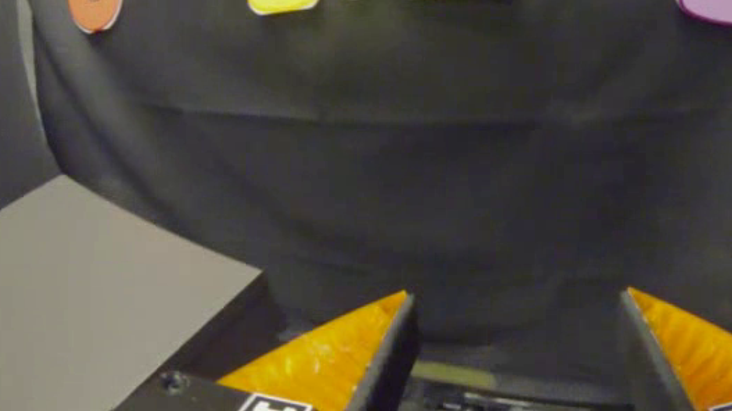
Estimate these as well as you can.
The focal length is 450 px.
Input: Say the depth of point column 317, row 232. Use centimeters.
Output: 72.3
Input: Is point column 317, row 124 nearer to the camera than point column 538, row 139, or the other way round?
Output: point column 538, row 139
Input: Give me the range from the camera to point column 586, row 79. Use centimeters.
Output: 40.7
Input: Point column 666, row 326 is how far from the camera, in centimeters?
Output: 10.6
